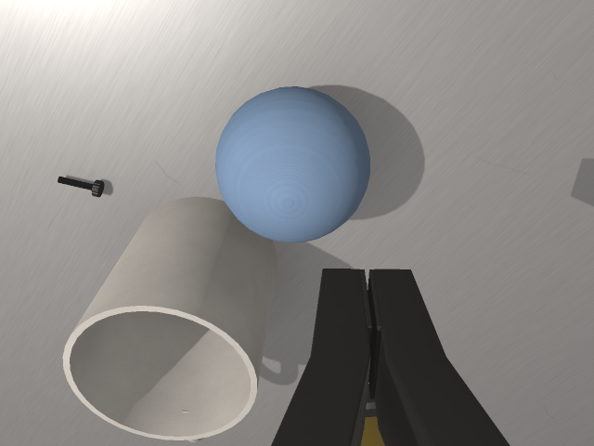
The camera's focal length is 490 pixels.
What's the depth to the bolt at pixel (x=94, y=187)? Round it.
28 cm

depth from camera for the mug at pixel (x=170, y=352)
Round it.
30 cm

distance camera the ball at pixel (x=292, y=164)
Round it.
20 cm

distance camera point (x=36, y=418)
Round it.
41 cm

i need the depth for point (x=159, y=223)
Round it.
27 cm

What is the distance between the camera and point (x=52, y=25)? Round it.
25 cm

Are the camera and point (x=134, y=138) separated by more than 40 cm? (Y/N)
N

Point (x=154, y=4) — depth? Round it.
24 cm

